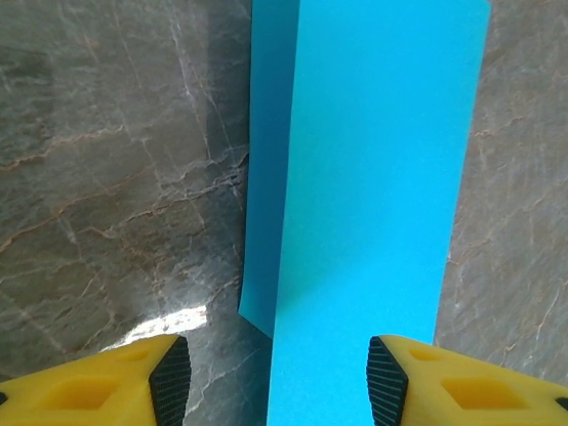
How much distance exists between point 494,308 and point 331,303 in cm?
15.5

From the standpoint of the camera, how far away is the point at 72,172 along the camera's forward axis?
85mm

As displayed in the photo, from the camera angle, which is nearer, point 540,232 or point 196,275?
point 196,275

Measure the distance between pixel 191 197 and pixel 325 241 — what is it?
38mm

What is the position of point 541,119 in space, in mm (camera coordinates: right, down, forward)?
(139, -51, 219)

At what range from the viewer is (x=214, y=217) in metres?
0.109

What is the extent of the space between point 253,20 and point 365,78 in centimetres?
3.3

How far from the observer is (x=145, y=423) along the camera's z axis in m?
0.067

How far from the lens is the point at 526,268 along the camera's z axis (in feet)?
0.807

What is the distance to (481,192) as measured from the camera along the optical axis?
194 millimetres

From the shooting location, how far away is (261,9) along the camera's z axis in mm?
98

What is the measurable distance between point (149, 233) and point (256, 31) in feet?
0.189

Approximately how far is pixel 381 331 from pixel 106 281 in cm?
9.1

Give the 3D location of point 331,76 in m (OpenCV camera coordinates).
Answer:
(0.012, -0.034, 0.100)

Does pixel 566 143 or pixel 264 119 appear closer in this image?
pixel 264 119

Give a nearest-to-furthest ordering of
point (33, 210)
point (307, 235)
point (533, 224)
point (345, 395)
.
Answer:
point (33, 210), point (307, 235), point (345, 395), point (533, 224)

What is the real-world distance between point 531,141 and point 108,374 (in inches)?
9.00

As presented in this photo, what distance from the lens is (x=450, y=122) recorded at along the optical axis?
14.0 centimetres

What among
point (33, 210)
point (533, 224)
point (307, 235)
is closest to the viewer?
point (33, 210)

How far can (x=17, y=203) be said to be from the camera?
8.0 cm

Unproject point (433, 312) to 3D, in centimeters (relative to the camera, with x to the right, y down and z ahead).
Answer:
(5.9, 3.9, 16.0)

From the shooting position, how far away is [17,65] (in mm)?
76
